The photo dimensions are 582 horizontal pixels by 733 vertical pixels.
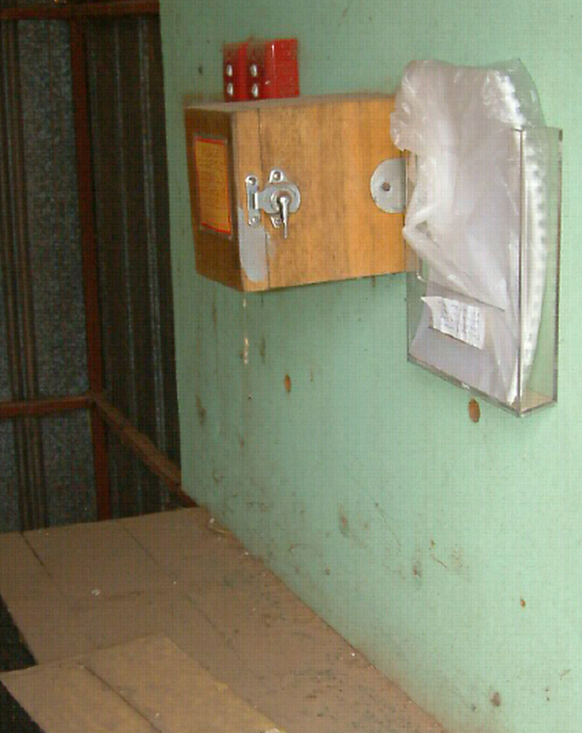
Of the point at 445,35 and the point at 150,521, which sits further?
the point at 150,521

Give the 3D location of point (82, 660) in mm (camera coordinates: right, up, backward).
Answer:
(-384, -540, -2318)

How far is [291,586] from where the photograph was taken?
8.63 ft

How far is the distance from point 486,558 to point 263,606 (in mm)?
808

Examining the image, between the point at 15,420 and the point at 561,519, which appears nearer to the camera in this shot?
the point at 561,519

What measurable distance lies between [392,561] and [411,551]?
8 cm

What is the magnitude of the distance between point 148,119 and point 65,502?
5.84ft

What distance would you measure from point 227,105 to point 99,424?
9.53 feet

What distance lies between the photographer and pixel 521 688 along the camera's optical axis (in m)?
1.78

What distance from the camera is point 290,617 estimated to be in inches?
98.2

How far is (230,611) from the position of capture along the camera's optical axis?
8.33ft

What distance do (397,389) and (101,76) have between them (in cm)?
247

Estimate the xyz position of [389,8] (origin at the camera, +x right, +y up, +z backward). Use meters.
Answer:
(0.15, 0.55, -1.95)

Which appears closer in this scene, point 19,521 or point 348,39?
point 348,39

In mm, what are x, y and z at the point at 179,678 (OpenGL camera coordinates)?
(-198, -553, -2230)

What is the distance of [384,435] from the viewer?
2143 mm

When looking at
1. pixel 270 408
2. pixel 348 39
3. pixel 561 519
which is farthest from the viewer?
pixel 270 408

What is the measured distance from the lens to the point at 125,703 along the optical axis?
7.00 ft

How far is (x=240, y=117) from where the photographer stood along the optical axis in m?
1.81

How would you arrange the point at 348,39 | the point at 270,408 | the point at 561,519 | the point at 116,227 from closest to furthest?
the point at 561,519, the point at 348,39, the point at 270,408, the point at 116,227

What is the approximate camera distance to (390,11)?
195 centimetres

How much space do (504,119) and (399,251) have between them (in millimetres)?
372

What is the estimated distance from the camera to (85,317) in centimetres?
470
